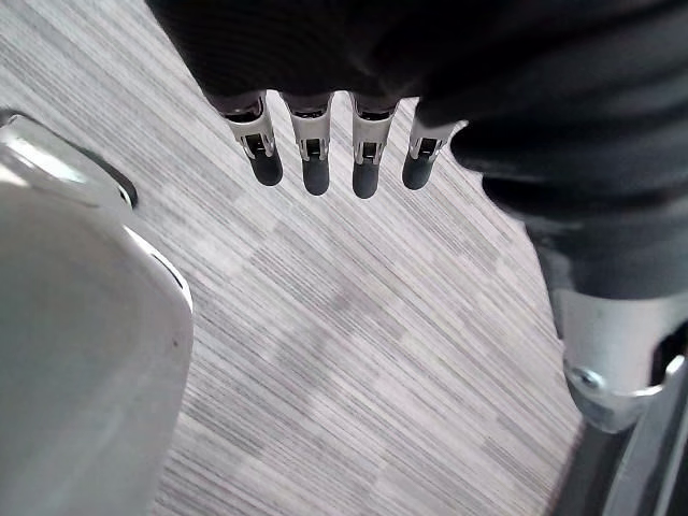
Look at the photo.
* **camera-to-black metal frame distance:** 28.5 inches
